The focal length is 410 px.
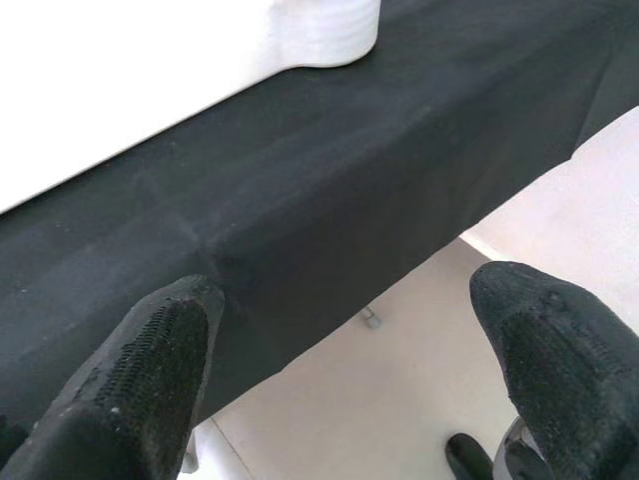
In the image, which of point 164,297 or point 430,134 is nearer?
point 164,297

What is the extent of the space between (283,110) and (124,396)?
19.6cm

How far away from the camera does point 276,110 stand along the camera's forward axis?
9.11 inches

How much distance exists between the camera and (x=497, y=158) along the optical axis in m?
0.262

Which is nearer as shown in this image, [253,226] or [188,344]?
[188,344]

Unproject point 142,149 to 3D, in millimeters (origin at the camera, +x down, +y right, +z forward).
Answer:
(-50, -99, 223)

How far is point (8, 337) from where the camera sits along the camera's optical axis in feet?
0.528

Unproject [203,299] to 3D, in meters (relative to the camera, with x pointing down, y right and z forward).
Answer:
(0.012, -0.025, 0.086)

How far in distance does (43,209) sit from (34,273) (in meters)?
0.042

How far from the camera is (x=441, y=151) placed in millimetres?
226

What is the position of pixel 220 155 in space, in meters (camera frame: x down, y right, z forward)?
(-0.045, -0.053, 0.212)

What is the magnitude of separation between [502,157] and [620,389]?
0.232 m

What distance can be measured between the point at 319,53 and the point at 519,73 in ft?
0.388

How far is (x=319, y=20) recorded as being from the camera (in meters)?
0.227

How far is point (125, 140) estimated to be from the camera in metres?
0.219

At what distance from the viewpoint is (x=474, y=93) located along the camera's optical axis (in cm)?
22.6

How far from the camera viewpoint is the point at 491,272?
9.4 cm

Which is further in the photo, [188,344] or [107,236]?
[107,236]

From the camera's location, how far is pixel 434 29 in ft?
0.873

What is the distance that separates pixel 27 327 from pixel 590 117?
0.369 meters

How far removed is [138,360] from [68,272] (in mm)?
140
